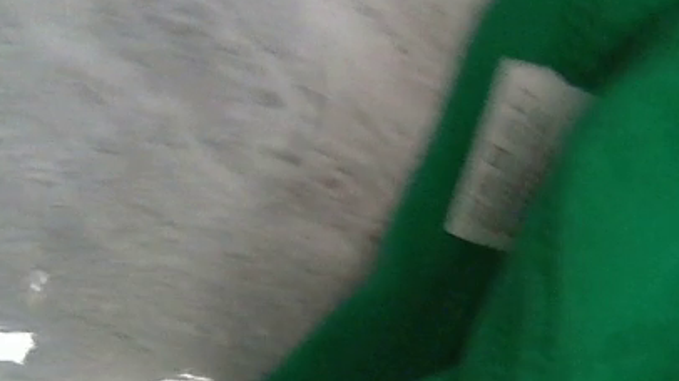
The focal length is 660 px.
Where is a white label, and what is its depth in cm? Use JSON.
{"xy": [512, 149], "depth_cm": 10.8}
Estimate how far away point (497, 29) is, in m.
0.11
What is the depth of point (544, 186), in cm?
10.0
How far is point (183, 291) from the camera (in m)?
0.11
